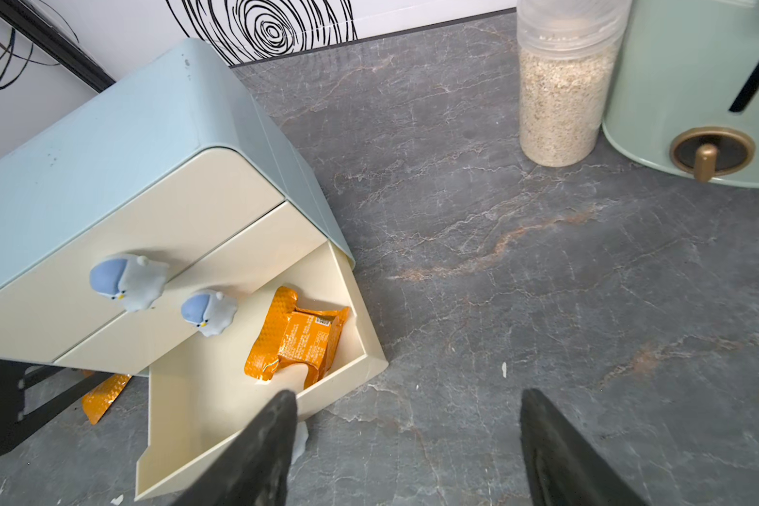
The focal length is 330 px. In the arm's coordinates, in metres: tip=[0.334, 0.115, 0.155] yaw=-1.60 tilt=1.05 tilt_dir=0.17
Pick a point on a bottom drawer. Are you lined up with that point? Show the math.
Bottom drawer: pixel (356, 372)
Going straight down, the gripper lands at: (481, 419)
Error right in the image ≈ -0.075 m
Error up in the image ≈ 0.024 m
Image right, in the arm's axes = (cos(yaw), sin(yaw)) = (cos(-1.60), sin(-1.60)) = (-0.029, -1.000)
Image up, in the arm's axes = (-sin(yaw), cos(yaw)) = (1.000, -0.029)
Move = error right × image right + error up × image up = -0.075 × (-0.029, -1.000) + 0.024 × (1.000, -0.029) = (0.026, 0.074) m
Target = tip + move = (0.334, 0.115) + (0.026, 0.074) = (0.360, 0.189) m
Length of the move = √(0.026² + 0.074²) = 0.078 m
Lined up (within 0.02 m)? 0.078 ≥ 0.02, so no
